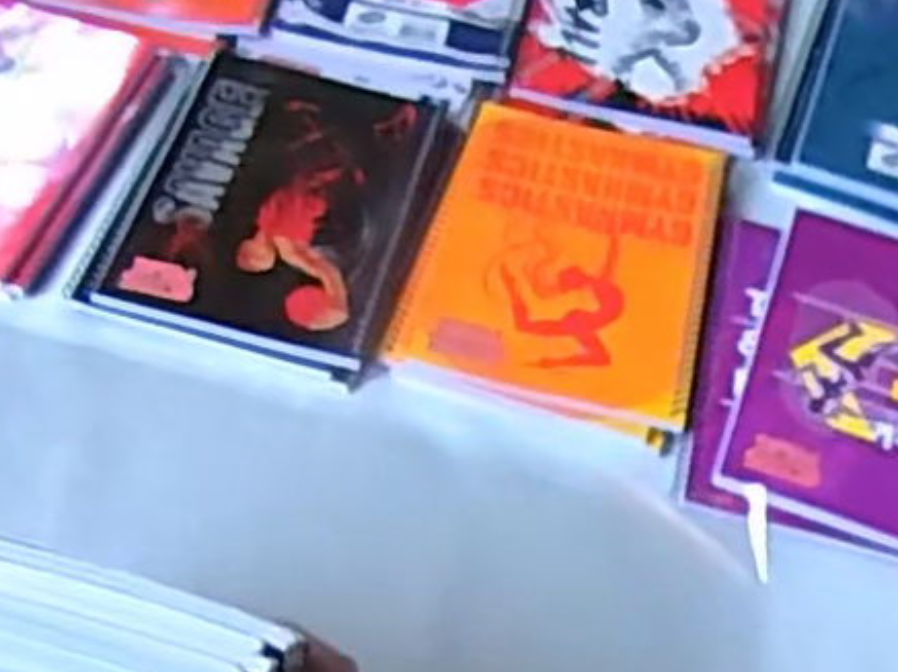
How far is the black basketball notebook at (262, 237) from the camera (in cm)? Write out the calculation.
Edges: (126, 196), (405, 280)
Real size ≈ 16.2 cm
Apparent size = √((405 - 126)² + (280 - 196)²) = 291 px
Focal length ≈ 1330 px
Distance = focal length × real size / apparent size = 1330 × 16.2 / 291 = 74.0 cm
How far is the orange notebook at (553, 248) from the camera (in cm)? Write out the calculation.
Edges: (424, 233), (706, 302)
Real size ≈ 16.0 cm
Apparent size = √((706 - 424)² + (302 - 233)²) = 290 px
Distance = focal length × real size / apparent size = 1330 × 16.0 / 290 = 73.4 cm
